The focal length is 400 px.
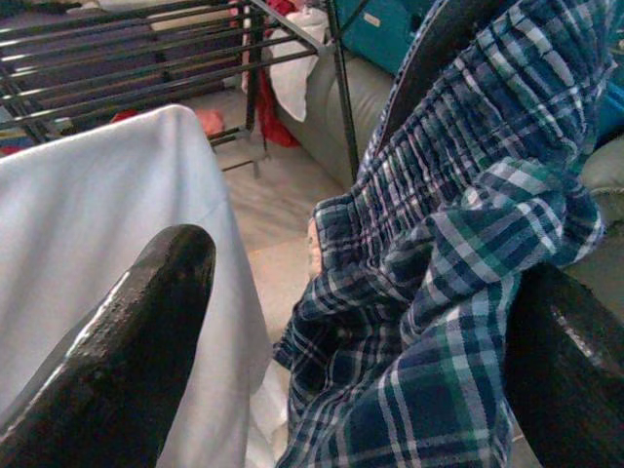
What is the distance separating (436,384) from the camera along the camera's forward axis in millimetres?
71

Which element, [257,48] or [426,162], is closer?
[426,162]

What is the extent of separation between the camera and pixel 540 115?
9.5 cm

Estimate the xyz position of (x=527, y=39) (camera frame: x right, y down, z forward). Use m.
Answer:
(0.053, -0.048, 0.098)

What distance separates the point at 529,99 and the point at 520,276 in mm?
48

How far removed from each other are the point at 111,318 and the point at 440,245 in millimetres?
61

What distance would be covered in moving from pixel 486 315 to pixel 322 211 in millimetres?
91

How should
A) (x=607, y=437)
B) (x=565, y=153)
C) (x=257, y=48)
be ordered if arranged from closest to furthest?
(x=607, y=437) → (x=565, y=153) → (x=257, y=48)

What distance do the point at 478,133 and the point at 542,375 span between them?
0.217 feet

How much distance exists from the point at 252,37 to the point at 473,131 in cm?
93.2

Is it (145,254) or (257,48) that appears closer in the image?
(145,254)

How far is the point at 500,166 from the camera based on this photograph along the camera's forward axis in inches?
3.45

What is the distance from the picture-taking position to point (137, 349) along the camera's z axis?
61 millimetres

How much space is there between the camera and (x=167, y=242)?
81 mm

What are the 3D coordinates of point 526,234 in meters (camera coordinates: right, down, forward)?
(0.039, 0.000, 0.071)

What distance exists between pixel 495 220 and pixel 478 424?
0.037 metres

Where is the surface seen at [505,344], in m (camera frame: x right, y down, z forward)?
(0.035, 0.021, 0.072)

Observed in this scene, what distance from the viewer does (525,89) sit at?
9.7 cm

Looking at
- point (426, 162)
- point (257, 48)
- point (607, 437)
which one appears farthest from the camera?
point (257, 48)

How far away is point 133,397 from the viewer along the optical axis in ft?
0.199

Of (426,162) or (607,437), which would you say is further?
(426,162)

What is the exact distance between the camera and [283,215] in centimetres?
108.4

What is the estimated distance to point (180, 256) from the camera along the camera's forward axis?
78 mm
